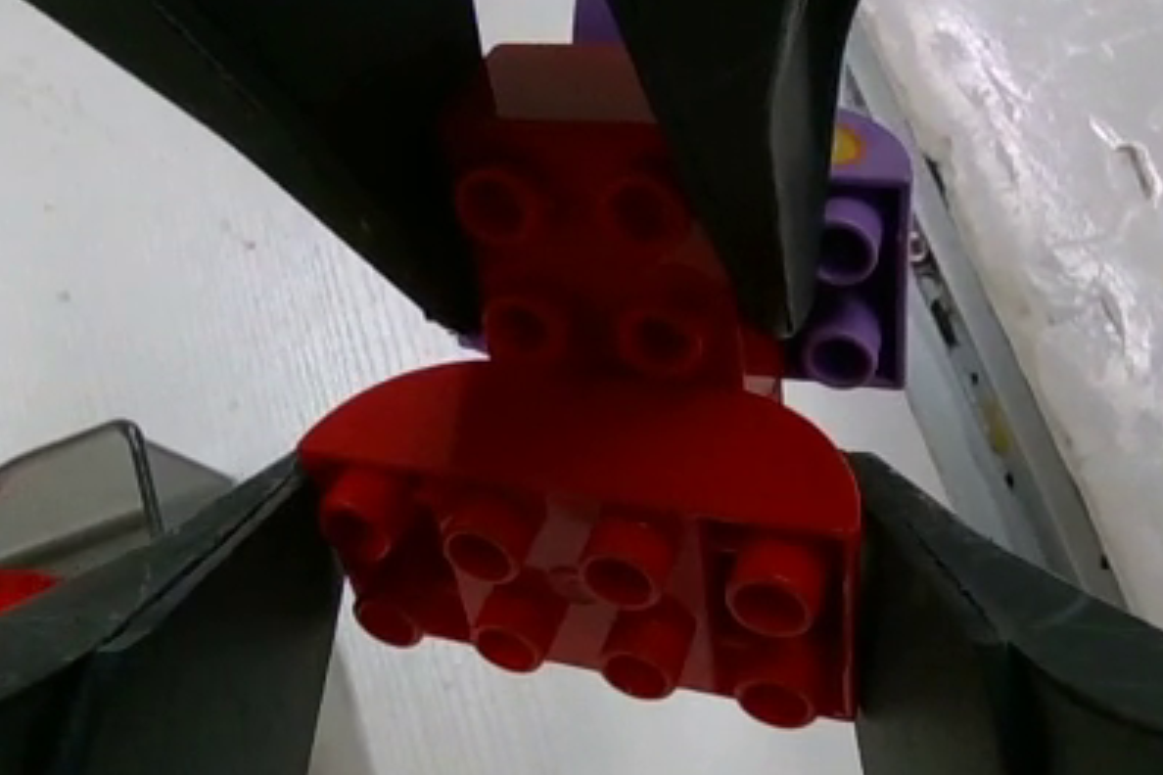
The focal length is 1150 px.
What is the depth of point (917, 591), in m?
0.103
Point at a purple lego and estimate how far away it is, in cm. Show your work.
Location: (850, 341)
Endpoints: (844, 386), (856, 116)
Apparent span = √((856 − 844)² + (386 − 116)²) = 270 px
Physical span ≈ 3.2 cm
Distance from the camera = focal length × physical span / apparent span = 1150 × 3.2 / 270 = 13.6 cm
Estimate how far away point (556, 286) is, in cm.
12.5
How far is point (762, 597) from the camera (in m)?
0.121
